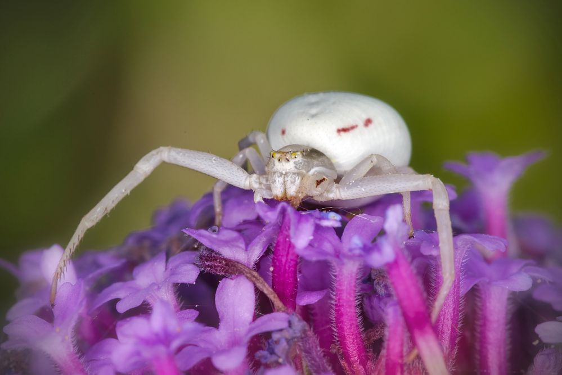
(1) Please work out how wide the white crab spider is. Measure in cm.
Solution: 1.7
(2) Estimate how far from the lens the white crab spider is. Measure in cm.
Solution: 4.3
